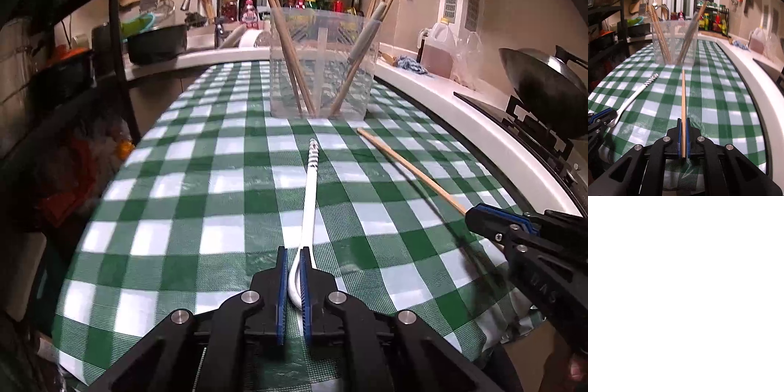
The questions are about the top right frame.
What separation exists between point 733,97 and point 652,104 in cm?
18.5

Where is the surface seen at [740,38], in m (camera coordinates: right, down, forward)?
(0.502, -0.549, 0.608)

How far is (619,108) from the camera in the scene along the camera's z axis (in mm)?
164

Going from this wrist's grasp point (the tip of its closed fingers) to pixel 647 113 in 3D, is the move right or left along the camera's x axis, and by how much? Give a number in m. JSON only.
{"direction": "left", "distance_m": 0.069}

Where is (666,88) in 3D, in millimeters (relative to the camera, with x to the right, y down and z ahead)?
(-45, -23, 214)

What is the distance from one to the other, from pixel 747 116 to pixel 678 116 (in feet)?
0.484

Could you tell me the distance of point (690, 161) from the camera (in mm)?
110

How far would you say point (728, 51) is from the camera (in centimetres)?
37.8

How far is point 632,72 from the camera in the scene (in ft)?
0.858

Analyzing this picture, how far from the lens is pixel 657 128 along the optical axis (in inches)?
5.67

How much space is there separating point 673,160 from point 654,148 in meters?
0.066

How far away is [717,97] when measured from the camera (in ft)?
0.660

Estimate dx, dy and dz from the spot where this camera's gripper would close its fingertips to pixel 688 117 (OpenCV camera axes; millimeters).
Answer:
(8, -3, 35)

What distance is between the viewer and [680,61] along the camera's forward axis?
0.959 ft

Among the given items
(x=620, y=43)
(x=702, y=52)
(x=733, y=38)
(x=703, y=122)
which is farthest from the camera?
(x=733, y=38)

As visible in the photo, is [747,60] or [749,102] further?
[747,60]

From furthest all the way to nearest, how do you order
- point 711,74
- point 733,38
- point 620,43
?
point 733,38, point 620,43, point 711,74

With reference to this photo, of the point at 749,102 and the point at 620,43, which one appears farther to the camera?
the point at 620,43

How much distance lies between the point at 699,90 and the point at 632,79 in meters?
0.196

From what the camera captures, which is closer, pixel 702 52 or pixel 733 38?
pixel 702 52

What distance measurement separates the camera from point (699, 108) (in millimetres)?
179

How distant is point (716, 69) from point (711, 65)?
0.024 metres

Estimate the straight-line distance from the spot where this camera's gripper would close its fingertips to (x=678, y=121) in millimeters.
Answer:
20

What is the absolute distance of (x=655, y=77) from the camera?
23.8 centimetres

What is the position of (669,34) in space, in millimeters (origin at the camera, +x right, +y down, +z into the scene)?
(-48, -191, 227)

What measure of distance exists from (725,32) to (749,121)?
111.1 centimetres

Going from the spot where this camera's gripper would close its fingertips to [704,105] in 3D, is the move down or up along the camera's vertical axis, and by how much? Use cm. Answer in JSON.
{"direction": "up", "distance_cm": 2.3}
